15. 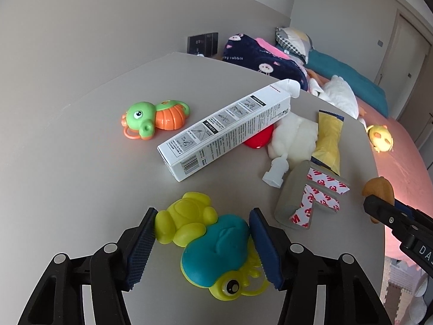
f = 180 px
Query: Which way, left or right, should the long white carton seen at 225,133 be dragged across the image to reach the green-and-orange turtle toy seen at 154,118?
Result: Left.
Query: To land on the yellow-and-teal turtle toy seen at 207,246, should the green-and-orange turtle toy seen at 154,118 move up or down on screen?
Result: Down.
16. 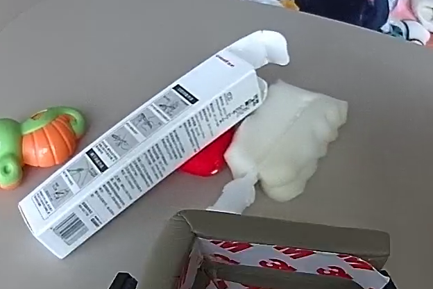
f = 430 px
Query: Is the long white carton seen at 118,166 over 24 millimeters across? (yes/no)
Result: Yes.
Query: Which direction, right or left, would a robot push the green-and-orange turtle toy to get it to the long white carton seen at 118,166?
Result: Right.
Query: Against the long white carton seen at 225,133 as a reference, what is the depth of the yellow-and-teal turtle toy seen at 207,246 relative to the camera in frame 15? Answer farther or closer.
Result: Closer.
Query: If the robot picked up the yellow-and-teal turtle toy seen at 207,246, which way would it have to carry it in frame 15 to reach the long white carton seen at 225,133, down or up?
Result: Up.
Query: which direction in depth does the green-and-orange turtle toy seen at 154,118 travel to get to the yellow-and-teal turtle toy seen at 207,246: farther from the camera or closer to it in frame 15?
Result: Closer.
